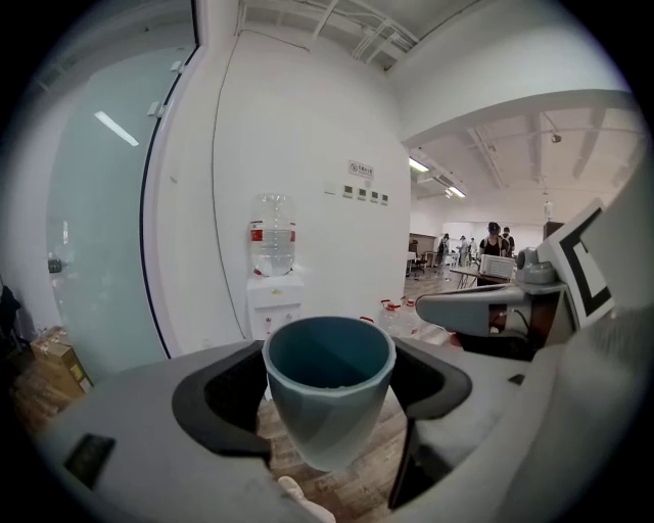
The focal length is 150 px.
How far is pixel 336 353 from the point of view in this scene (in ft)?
0.337

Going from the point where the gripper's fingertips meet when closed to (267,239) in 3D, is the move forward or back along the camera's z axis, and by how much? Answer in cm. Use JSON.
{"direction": "forward", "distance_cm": 63.4}

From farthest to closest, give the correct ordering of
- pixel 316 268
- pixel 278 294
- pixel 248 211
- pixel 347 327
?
pixel 316 268 > pixel 248 211 > pixel 278 294 > pixel 347 327

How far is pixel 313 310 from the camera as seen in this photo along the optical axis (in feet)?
3.937

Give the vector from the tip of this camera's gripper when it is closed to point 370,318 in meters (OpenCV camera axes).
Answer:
(0.427, 0.528, 1.401)

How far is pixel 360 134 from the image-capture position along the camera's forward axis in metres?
1.124

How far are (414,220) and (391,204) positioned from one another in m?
4.242

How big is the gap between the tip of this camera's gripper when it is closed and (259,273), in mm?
782

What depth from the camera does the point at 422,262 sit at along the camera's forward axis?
17.307 feet

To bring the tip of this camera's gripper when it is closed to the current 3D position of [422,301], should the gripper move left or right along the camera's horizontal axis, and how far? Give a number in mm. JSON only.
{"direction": "right", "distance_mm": 87}

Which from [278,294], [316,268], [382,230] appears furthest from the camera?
[382,230]

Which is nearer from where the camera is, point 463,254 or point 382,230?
point 382,230

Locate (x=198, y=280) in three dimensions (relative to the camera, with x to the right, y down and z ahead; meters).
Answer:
(-0.802, 0.114, 0.787)

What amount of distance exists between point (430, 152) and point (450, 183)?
1159 mm

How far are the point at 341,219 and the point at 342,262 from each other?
13.61 inches

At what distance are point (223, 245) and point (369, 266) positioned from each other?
116.6 cm

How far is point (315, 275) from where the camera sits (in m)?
1.158

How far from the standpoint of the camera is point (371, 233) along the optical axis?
1.337 meters

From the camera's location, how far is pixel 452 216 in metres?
4.977

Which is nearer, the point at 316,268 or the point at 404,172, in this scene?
the point at 316,268

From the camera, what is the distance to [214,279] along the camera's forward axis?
0.833 metres

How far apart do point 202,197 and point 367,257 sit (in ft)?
4.305

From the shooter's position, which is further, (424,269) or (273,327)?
(424,269)

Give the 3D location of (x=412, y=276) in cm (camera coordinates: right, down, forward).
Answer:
(280.0, 47.6, 476.1)

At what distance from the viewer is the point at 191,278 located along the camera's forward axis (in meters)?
0.765

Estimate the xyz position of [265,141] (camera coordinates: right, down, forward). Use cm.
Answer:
(-41.6, -79.8, 82.2)

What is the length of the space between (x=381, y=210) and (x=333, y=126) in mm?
845
